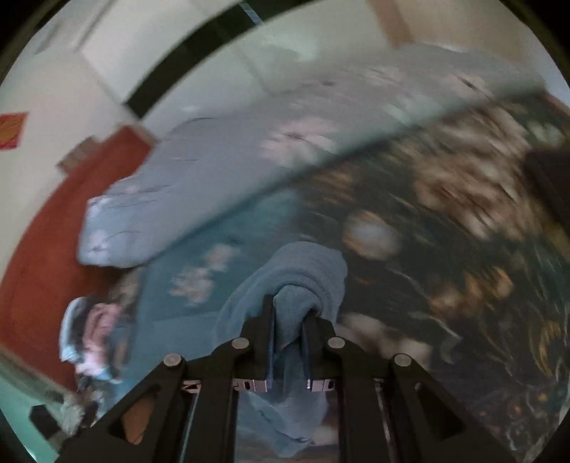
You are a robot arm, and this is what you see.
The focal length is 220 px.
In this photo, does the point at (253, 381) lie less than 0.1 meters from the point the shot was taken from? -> Yep.
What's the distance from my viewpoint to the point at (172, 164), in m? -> 0.972 meters.
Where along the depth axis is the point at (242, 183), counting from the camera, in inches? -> 19.8 inches.
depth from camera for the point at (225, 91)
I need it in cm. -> 131.1 centimeters.
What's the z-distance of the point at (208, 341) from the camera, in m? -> 0.342 meters.
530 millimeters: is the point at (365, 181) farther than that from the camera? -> Nope.
